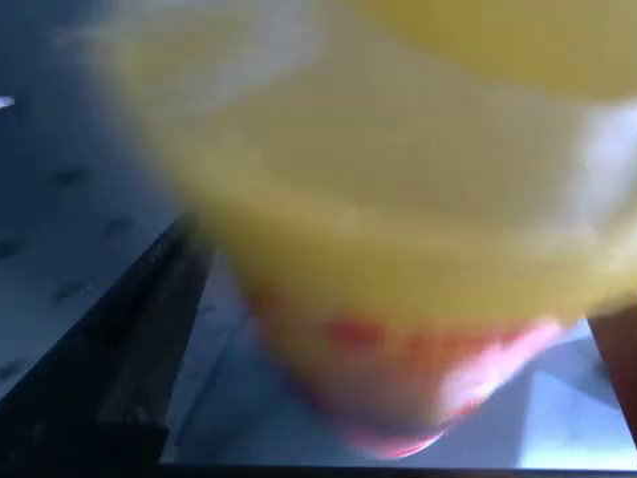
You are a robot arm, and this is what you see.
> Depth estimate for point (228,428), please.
0.208 meters.
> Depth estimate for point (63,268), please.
0.122 meters.
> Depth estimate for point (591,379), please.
0.210 meters.
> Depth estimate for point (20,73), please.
0.098 meters.
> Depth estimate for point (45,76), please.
0.103 meters.
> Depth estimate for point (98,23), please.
0.111 meters.
